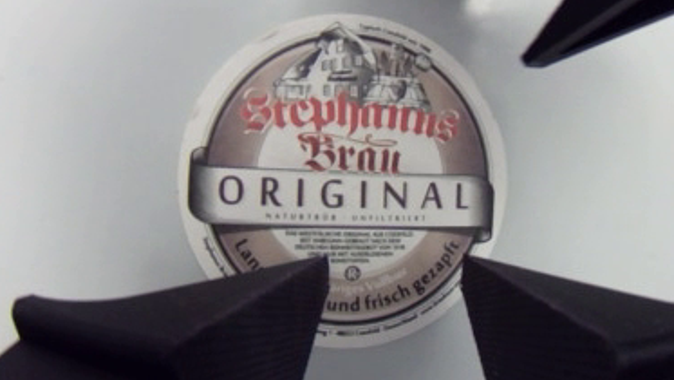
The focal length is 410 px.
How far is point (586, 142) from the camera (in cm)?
14.2
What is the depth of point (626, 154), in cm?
14.7
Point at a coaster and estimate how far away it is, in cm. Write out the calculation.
Pixel: (338, 180)
Edges: (206, 85), (473, 253)
Span in pixels = sqrt((473 - 206)^2 + (253 - 85)^2) = 315 px
Physical span ≈ 9.6 cm
Distance from the camera = focal length * physical span / span in pixels = 410 * 9.6 / 315 = 12.5 cm
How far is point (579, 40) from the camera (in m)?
0.09
